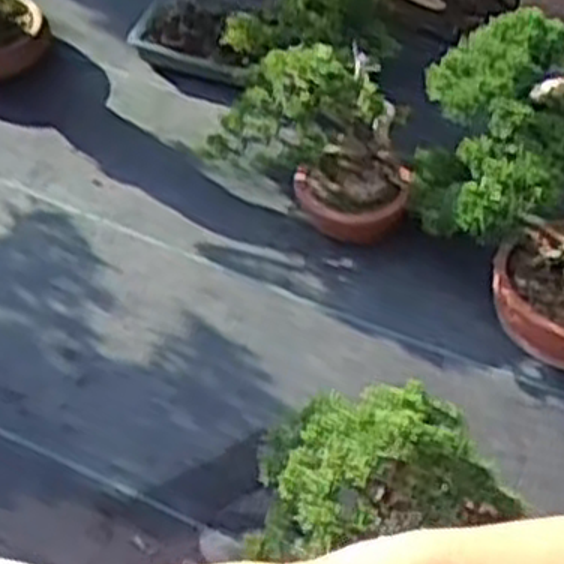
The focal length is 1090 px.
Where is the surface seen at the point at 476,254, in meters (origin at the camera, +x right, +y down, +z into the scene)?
(0.182, -0.026, 1.017)

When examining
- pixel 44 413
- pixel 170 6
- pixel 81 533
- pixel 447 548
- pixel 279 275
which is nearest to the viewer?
pixel 447 548

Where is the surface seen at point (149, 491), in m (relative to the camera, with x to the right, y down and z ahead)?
(-0.105, 0.166, 0.865)

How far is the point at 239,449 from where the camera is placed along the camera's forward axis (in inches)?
35.25

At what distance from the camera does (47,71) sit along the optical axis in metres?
1.271

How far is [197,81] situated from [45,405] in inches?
19.34

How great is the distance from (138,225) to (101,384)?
0.203 meters

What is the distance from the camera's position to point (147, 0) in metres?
1.368

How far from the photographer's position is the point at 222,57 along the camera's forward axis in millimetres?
1264

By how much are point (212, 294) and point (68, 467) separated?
0.228 metres

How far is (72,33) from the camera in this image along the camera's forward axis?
4.355 feet

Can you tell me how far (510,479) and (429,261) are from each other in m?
0.238

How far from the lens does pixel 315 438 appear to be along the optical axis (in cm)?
75.3

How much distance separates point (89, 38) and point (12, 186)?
0.285 m

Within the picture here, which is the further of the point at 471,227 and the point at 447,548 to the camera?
the point at 471,227

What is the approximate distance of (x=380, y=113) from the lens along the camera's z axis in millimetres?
1031

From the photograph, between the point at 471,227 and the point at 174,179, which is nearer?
the point at 471,227

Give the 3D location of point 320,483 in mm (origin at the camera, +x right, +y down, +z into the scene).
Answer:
(25, 130, 701)

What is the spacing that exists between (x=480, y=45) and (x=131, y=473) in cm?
48.1

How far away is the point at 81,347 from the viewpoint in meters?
0.972

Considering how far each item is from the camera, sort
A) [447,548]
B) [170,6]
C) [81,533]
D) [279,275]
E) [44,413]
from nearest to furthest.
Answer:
[447,548] → [81,533] → [44,413] → [279,275] → [170,6]

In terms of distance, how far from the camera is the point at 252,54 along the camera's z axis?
1238 millimetres
